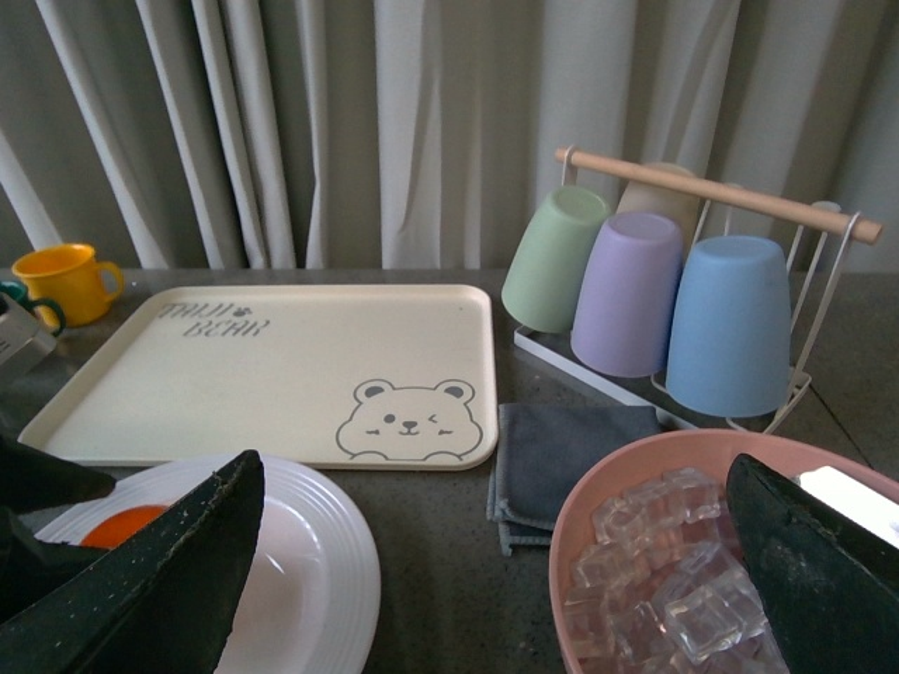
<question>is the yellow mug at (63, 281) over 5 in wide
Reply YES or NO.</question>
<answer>NO</answer>
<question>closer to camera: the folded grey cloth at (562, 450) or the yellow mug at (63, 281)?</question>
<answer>the folded grey cloth</answer>
